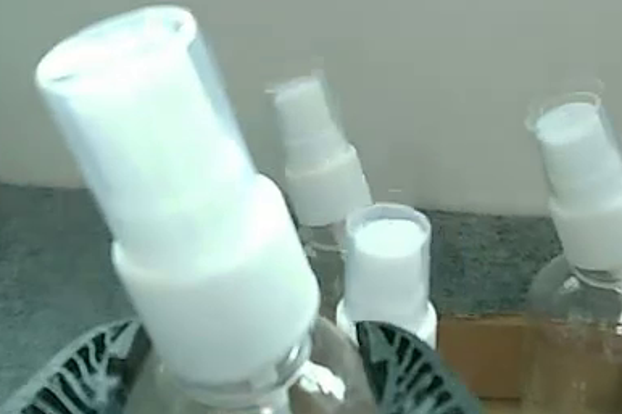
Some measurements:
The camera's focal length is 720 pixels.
I need the length of the white cap located at (326,182). Use cm.

4.2

What distance is there between the bottle located at (605,360) and the white cap located at (326,182)? Use cm.

9.0

Hey, how wide's the white cap located at (326,182)? Use cm.

1.8

